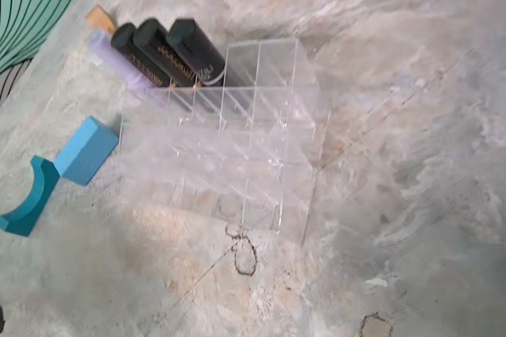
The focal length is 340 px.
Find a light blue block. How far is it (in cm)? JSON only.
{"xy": [92, 144], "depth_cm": 30.7}
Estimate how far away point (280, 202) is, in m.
0.222
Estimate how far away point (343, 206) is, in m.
0.203
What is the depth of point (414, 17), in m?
0.221
